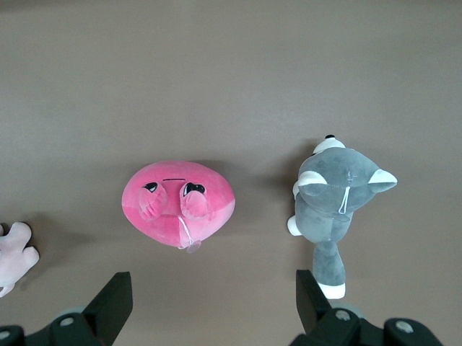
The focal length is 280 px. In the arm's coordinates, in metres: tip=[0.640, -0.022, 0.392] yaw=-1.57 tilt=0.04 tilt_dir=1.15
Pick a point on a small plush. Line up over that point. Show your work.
Small plush: pixel (178, 202)
Where the gripper would land: (231, 188)
Offset right in the image ≈ -0.073 m
Offset up in the image ≈ -0.003 m
Image right, in the arm's axes = (cos(yaw), sin(yaw)) = (cos(-1.57), sin(-1.57)) = (0.001, -1.000)
Image up, in the arm's axes = (-sin(yaw), cos(yaw)) = (1.000, 0.001)
Move = offset right * image right + offset up * image up = -0.073 * (0.001, -1.000) + (-0.003) * (1.000, 0.001) = (-0.003, 0.073) m
New position = tip + move = (0.640, -0.022) + (-0.003, 0.073) = (0.637, 0.051) m
Distance to move = sqrt((-0.003)^2 + 0.073^2) = 0.073 m
Lined up before the move (within 0.02 m)? 0.073 >= 0.02, so no
